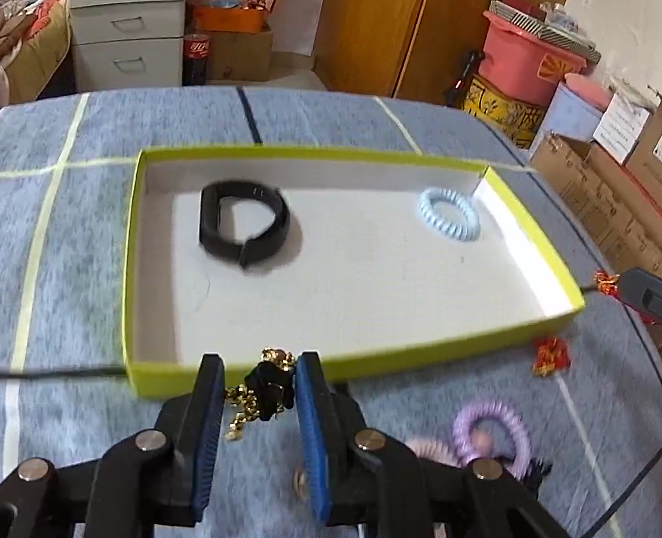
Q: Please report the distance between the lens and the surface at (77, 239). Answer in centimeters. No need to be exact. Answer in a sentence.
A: I'd estimate 19 centimeters.
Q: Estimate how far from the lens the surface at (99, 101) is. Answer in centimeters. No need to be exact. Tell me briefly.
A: Around 29 centimeters.
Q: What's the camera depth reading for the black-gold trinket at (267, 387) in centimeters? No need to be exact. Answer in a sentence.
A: I'd estimate 11 centimeters.
